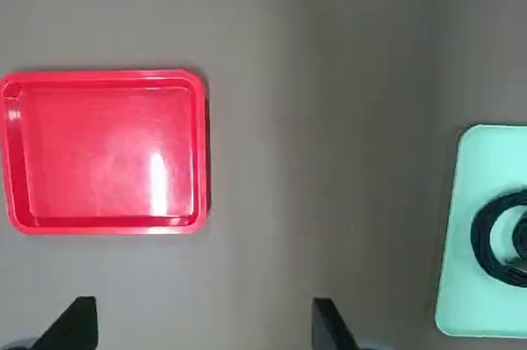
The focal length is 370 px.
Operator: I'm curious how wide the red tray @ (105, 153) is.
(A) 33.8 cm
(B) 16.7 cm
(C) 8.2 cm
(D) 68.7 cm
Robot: (A)
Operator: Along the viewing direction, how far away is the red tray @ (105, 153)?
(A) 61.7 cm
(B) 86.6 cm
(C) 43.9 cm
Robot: (A)
